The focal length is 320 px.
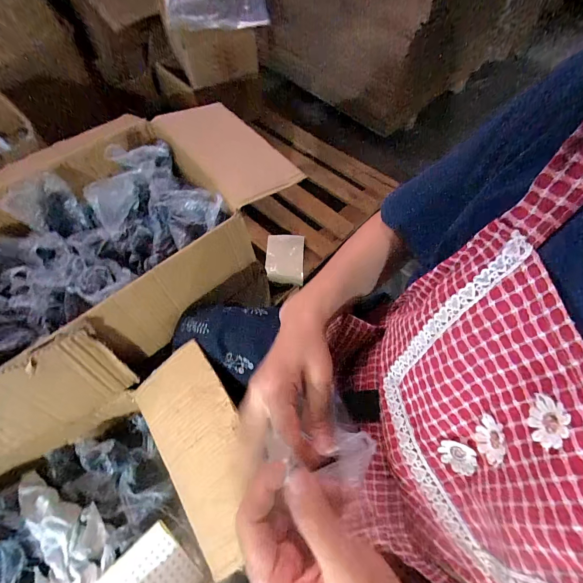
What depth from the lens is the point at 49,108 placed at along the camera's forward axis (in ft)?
3.388

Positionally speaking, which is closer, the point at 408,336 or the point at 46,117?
the point at 408,336

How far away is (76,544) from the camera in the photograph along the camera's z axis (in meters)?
0.568

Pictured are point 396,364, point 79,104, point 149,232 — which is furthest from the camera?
point 79,104

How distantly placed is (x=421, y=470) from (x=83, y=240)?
0.761 meters

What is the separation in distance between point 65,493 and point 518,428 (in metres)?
0.791

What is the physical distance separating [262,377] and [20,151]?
1416 mm

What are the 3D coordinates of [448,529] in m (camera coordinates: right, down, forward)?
(0.114, 0.173, 0.234)

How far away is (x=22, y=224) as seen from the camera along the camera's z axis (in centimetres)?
69.0

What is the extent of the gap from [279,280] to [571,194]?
885mm

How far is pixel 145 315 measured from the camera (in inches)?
23.27

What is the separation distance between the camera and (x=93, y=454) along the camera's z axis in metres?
0.632

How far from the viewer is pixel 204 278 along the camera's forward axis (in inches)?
25.23

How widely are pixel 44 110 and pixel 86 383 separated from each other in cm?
98.4

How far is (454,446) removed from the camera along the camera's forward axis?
9.33 inches

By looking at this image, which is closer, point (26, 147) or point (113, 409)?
point (113, 409)

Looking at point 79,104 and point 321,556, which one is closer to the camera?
point 321,556

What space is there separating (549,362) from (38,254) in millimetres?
816

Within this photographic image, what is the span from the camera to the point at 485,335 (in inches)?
8.59

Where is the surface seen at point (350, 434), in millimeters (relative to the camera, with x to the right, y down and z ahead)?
(50, 123, 276)

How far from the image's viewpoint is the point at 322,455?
0.868 ft

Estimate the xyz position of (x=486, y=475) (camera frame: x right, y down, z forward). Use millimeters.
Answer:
(131, 124, 216)

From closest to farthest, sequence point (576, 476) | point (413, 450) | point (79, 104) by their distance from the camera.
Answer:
point (576, 476) → point (413, 450) → point (79, 104)
